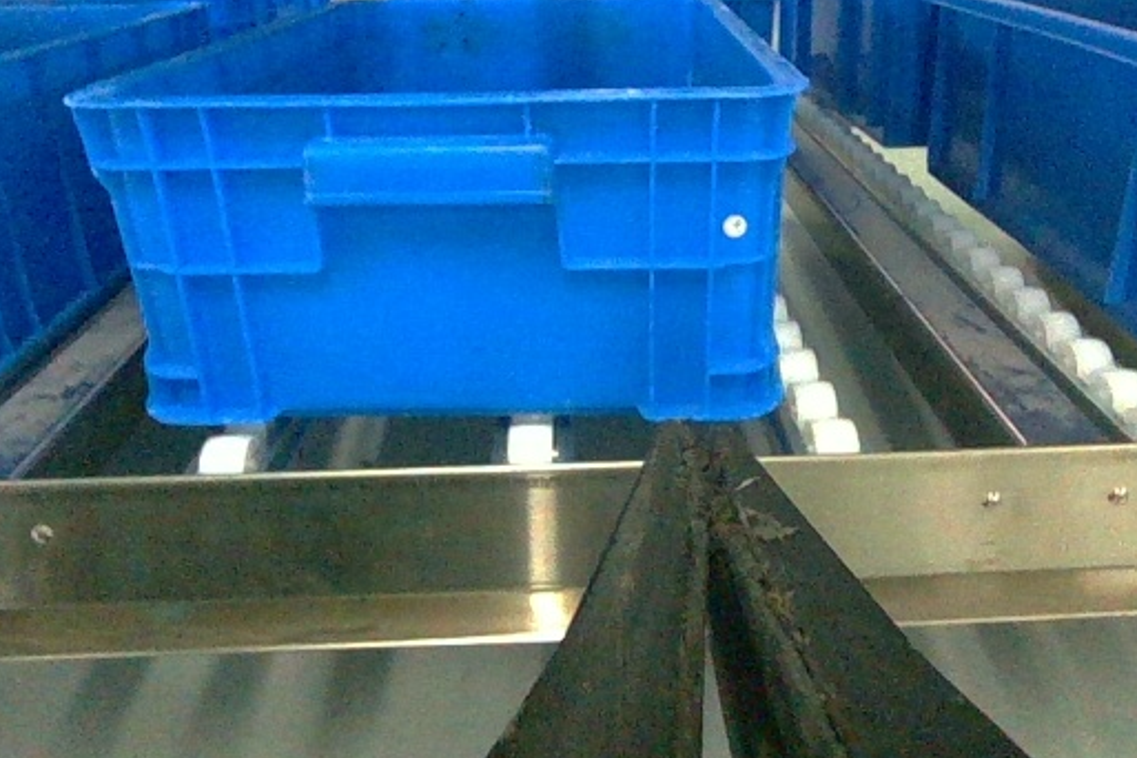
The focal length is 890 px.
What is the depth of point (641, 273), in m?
0.40
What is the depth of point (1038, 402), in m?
0.42
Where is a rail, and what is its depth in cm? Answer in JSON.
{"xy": [213, 561], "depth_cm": 38.7}
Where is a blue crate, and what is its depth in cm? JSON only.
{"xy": [444, 196], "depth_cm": 36.9}
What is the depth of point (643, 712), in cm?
6.2
